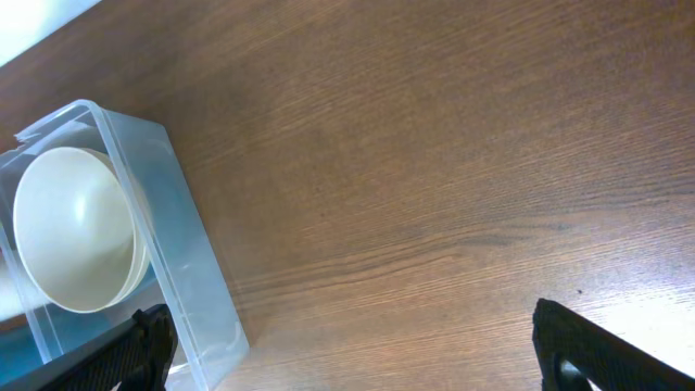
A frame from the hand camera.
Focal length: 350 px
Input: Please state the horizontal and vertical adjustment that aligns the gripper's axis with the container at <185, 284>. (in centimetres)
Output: Left 15.9 cm, down 15.4 cm.
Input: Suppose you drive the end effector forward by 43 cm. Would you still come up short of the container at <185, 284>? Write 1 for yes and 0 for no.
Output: 0
